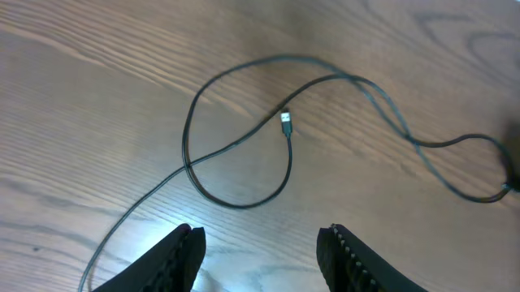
Input: Horizontally speaking, is the small plug at [286, 114] right of the tool tip?
Output: yes
Input: If we only count the gripper's forward direction, how far is the small plug at [286, 114] from the fingertips? Don't use digits.
Output: twenty-nine centimetres
